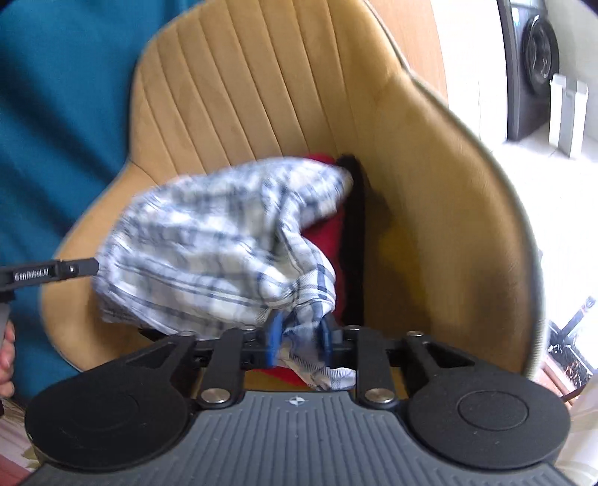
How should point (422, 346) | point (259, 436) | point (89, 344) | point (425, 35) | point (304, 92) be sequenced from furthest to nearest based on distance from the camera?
point (425, 35) > point (304, 92) > point (89, 344) > point (422, 346) > point (259, 436)

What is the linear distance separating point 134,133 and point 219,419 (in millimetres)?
444

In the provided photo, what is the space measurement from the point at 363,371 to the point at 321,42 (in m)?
0.35

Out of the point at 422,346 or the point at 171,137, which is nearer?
the point at 422,346

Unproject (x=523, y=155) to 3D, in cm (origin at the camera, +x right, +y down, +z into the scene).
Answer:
(107.3, -42.5, 96.9)

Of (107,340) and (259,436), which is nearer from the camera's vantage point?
(259,436)

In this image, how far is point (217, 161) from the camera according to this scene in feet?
1.30

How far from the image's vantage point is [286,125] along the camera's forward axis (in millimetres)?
363

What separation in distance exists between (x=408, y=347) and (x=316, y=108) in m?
0.34

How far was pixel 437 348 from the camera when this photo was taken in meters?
0.08

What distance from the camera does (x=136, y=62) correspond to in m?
0.33

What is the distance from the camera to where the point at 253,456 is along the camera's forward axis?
0.04 metres

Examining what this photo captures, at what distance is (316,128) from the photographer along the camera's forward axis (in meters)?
0.36

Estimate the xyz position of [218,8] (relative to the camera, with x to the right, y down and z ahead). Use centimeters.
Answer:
(-9.5, -30.3, 26.3)

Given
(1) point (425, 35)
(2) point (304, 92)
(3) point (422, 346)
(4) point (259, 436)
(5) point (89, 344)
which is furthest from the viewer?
(1) point (425, 35)

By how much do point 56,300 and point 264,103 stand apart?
13.90 inches

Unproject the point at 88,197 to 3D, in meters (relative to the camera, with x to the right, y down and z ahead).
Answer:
(-0.307, -0.074, 0.350)

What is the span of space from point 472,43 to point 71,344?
4.430 feet

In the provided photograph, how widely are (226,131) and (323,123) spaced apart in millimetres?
133

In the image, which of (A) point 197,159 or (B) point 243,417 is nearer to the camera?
(B) point 243,417

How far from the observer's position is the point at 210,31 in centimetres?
28.2

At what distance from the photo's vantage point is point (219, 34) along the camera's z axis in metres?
0.28

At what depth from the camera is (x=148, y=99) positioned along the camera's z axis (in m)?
0.34
